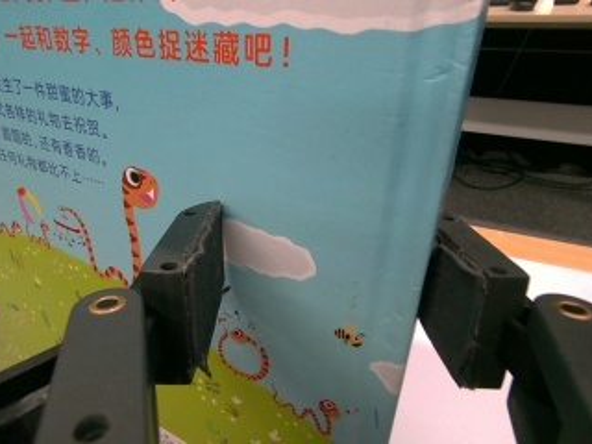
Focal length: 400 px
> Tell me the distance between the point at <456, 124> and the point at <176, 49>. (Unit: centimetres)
6.0 cm
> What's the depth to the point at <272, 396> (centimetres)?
11.8 cm
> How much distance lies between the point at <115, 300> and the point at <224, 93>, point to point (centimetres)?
4.7 cm
